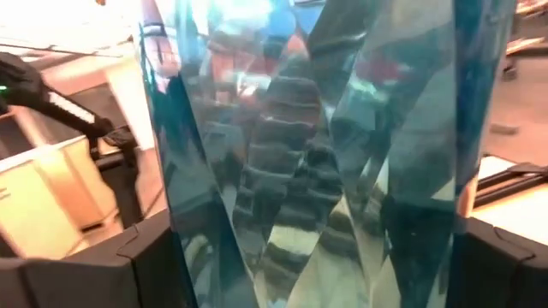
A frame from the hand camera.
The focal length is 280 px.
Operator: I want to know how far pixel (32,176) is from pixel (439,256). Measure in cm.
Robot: 343 cm
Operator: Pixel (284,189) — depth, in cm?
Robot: 6 cm
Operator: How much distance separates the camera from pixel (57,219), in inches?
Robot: 105 in
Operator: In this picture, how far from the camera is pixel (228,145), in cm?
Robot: 6 cm
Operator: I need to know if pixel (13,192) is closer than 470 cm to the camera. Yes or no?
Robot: yes
